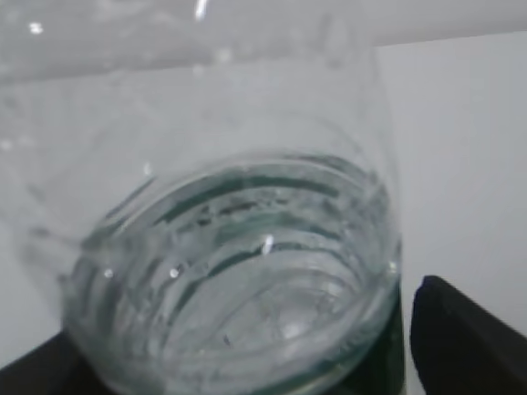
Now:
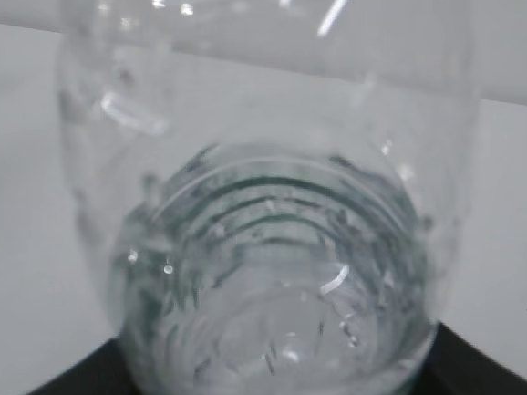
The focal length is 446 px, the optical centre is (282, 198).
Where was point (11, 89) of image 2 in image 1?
out of view
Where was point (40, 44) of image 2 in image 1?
out of view
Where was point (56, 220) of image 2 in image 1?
out of view
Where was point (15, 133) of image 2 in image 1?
out of view
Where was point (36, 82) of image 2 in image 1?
out of view
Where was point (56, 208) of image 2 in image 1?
out of view
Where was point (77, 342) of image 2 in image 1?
out of view
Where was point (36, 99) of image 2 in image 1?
out of view
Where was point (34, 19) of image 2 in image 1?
out of view
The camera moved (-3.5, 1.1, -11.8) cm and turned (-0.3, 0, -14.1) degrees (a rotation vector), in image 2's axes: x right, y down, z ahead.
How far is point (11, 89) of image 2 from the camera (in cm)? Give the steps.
In image 1: out of view, so can't triangulate
Depth by eye ≈ 42.4 cm
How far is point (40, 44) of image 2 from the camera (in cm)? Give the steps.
In image 1: out of view, so can't triangulate
Depth by eye ≈ 51.0 cm
